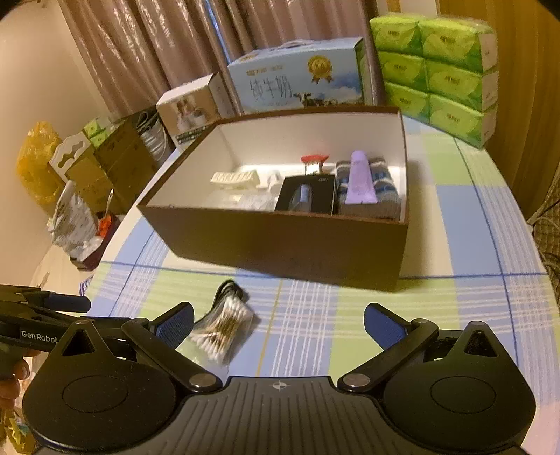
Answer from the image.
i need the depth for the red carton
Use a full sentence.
I can't spot any red carton.

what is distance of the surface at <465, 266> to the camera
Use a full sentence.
The surface at <465, 266> appears at a camera distance of 10.6 inches.

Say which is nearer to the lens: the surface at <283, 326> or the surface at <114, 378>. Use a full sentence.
Of the surface at <283, 326> and the surface at <114, 378>, the shallower in depth is the surface at <114, 378>.

